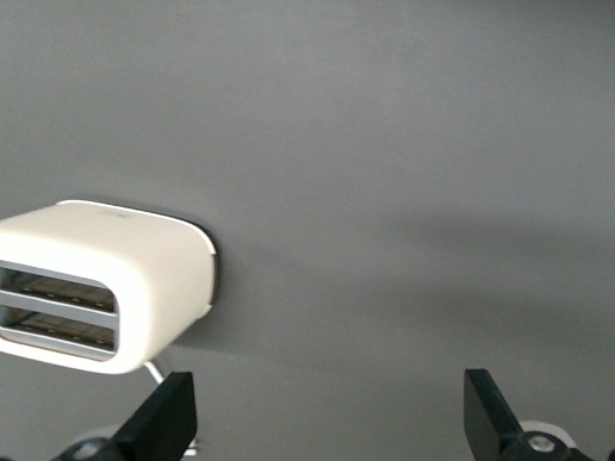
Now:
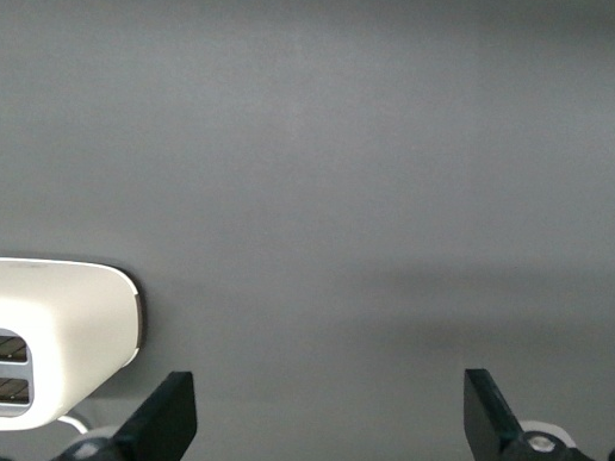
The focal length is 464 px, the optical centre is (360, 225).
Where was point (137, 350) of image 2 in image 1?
[210, 307]
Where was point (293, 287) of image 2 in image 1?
[368, 267]
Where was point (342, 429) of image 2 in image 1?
[397, 410]
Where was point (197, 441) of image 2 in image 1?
[256, 398]
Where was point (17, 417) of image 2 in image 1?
[103, 362]
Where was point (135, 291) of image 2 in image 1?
[212, 250]
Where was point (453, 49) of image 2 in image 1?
[579, 32]
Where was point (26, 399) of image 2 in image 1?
[112, 346]
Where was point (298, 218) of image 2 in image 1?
[382, 198]
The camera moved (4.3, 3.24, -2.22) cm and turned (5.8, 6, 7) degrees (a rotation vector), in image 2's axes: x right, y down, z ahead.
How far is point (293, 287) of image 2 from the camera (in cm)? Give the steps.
In image 1: (368, 267)
Lens distortion: small
With the camera's turn undone = (368, 267) rotated by (-5.8, -6, -7) degrees = (327, 317)
Shift in x = 327 - 293 = 34 px
Pixels from centre = 327 - 360 = -33 px
Depth = (focal length * move right - pixels from centre * move ahead) / shift = (464 * 4.3 - (-33) * (-2.22)) / 34 = (1995.2 - 73.26) / 34 = 1921.94 / 34 = 56.5 cm
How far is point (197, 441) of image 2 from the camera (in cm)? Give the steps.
In image 1: (256, 398)
Lens distortion: small
With the camera's turn undone = (256, 398) rotated by (-5.8, -6, -7) degrees = (224, 475)
Shift in y = 475 - 441 = 34 px
Pixels from centre = 475 - 225 = 250 px
Depth = (focal length * move down - pixels from centre * move ahead) / shift = (464 * 3.24 - 250 * (-2.22)) / 34 = (1503.36 - (-555)) / 34 = 2058.36 / 34 = 60.5 cm
